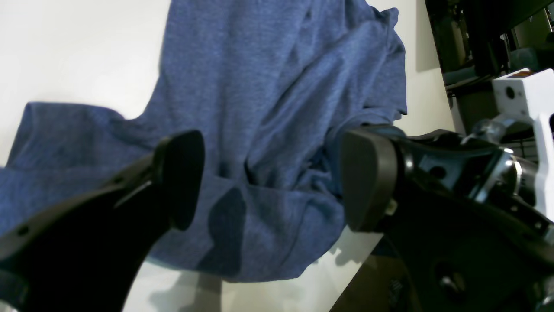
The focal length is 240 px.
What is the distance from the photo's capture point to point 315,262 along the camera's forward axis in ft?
0.872

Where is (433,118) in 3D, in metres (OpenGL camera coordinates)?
(0.328, 0.087, -0.506)

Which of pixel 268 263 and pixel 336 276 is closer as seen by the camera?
pixel 268 263

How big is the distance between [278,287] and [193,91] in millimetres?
199

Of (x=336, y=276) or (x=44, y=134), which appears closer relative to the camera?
(x=44, y=134)

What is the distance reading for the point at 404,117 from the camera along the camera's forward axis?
421 mm

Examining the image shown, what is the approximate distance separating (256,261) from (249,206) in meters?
0.045

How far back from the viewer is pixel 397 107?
0.316 m

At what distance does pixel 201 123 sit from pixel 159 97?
0.112 feet

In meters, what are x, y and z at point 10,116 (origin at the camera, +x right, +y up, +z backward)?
(-0.152, 0.024, -0.129)

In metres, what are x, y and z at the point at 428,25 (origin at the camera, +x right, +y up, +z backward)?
(0.334, 0.301, -0.528)

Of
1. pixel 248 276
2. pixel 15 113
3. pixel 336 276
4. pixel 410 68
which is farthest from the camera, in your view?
pixel 410 68

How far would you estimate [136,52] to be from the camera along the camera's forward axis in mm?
169

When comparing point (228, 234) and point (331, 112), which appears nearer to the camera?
point (228, 234)

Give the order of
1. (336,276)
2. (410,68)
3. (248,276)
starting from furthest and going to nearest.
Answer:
(410,68), (336,276), (248,276)

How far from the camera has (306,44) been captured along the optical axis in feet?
0.825

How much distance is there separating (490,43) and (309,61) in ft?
1.830

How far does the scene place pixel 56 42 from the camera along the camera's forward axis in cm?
14.3

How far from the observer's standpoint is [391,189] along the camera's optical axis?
3.01 inches

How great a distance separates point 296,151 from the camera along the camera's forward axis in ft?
0.715

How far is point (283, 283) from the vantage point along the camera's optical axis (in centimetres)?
23.7

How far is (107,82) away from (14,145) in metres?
0.062

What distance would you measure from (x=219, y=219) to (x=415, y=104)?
17.49 inches
